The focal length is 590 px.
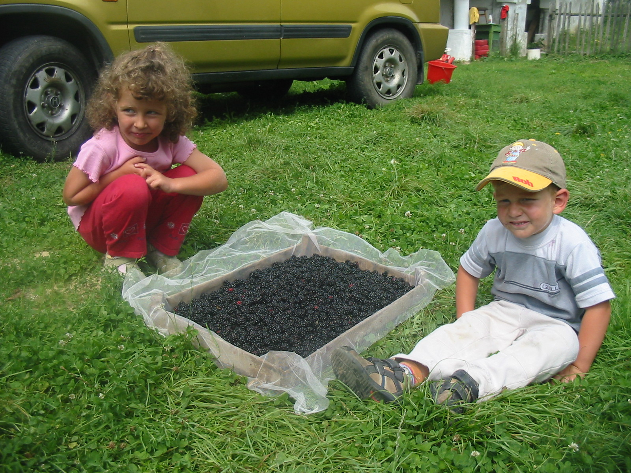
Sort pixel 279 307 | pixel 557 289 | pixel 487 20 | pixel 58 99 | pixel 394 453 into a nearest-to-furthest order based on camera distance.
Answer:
pixel 394 453 < pixel 557 289 < pixel 279 307 < pixel 58 99 < pixel 487 20

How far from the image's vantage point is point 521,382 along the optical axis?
7.29 feet

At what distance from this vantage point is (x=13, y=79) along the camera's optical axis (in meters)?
4.57

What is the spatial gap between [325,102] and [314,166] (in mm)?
3084

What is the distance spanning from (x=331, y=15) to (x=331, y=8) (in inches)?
3.0

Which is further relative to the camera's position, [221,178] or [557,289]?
[221,178]

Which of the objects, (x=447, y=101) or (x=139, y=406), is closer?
(x=139, y=406)

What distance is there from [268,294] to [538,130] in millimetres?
4267

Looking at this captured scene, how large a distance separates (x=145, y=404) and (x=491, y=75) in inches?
426

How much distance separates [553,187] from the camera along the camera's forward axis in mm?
2324

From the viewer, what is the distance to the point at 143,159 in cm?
303

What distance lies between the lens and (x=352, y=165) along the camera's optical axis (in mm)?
4918

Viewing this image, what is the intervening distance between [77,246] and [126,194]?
2.77 ft

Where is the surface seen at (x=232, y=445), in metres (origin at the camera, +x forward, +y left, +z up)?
(2.02, 0.29, -0.72)

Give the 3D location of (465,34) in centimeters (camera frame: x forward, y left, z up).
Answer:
(1522, -391, 524)

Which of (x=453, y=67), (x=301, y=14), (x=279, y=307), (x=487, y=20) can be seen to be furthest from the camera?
(x=487, y=20)

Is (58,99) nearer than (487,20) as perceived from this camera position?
Yes

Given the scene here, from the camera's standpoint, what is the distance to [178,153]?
127 inches

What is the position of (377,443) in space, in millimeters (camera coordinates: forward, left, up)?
(1974, -209, -698)

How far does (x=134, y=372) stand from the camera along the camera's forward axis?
2.19 m

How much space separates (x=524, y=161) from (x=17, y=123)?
403cm

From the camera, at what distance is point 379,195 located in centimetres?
428

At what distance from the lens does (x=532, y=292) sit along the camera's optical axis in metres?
2.44
